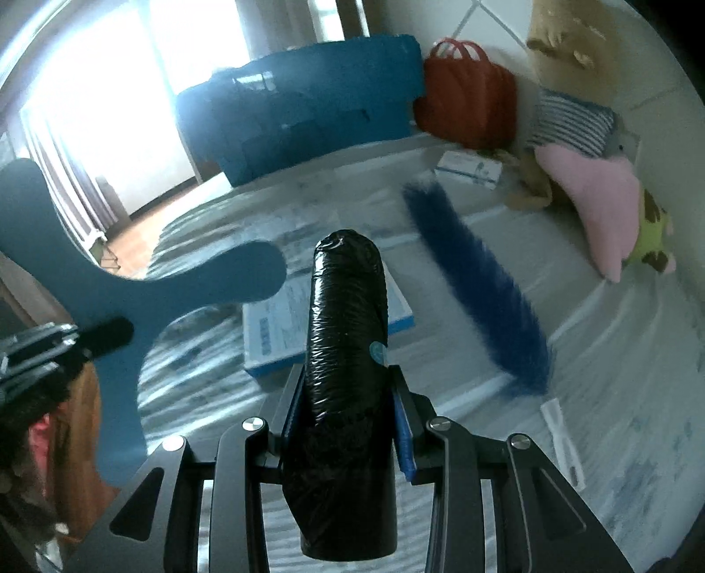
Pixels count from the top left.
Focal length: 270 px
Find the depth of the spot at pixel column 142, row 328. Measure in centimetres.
Looks like 13.7 cm.
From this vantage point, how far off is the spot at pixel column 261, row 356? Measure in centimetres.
It's roughly 24.1 cm from the lens.
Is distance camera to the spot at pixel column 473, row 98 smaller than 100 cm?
yes
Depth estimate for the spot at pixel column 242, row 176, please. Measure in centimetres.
The camera is 60.1 cm from the spot at pixel column 242, row 176.
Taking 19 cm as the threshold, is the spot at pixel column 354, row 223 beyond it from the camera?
yes
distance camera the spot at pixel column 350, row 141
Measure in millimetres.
Maybe 614 mm.
